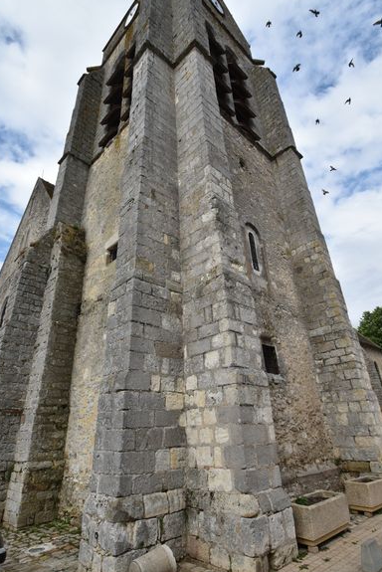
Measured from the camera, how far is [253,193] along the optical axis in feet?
27.8

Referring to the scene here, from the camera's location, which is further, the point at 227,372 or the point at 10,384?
the point at 10,384

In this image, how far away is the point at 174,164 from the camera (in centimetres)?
664

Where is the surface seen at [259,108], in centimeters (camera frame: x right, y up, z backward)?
(247, 642, -1181)

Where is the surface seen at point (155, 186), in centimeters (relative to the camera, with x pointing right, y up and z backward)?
(-64, 182, -600)

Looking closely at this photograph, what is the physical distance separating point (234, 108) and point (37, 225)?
7.64 metres

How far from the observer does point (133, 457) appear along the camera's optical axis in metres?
3.99

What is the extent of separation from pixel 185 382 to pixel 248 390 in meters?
0.99

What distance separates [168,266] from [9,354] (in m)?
4.53

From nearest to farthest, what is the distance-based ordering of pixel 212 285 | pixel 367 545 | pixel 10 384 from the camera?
pixel 367 545 → pixel 212 285 → pixel 10 384

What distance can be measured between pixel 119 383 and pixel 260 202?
6186 millimetres

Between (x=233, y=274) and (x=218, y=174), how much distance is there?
2102 millimetres

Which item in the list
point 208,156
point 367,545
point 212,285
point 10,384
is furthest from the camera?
point 10,384

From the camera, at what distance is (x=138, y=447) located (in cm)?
407

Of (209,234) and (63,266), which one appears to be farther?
(63,266)

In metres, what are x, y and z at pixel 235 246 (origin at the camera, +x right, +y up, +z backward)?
(0.73, 0.66, -5.41)

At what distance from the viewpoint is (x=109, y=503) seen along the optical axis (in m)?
3.75

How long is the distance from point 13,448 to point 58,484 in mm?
1216

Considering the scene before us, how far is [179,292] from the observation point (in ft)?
17.7

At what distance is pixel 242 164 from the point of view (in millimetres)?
8617

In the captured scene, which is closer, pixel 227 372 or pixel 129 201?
pixel 227 372

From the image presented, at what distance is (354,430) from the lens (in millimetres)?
6839

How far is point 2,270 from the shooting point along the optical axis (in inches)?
552
